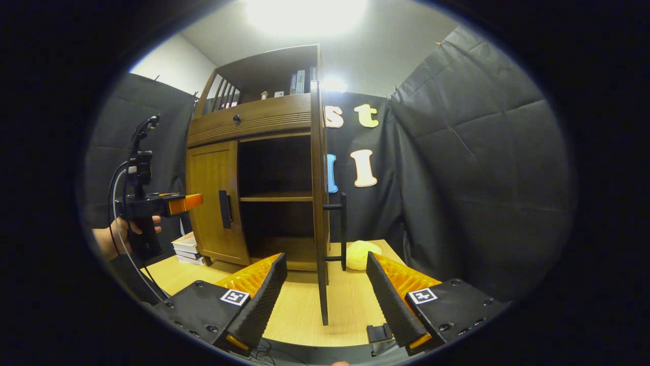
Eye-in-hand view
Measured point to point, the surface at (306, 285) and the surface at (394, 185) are 114 cm apart.
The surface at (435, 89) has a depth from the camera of 73 cm.
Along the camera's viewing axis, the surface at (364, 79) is 144 cm out.
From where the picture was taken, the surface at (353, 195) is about 143 cm away.
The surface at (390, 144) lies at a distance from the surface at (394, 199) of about 60 cm.
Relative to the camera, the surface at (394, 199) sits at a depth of 131 cm.
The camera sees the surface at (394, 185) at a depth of 133 cm.
